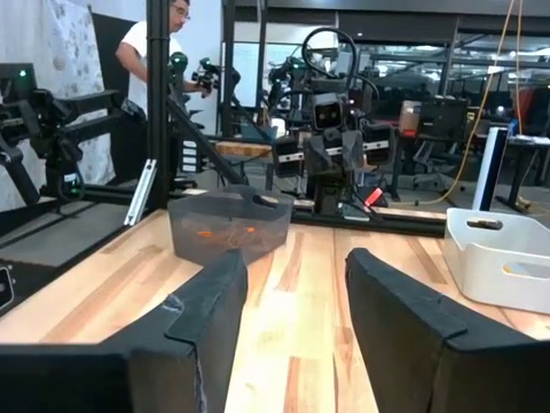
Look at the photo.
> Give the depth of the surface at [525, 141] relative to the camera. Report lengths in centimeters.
Approximately 362.4 cm.
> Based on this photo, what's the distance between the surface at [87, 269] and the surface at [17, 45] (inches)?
Approximately 99.5 in.
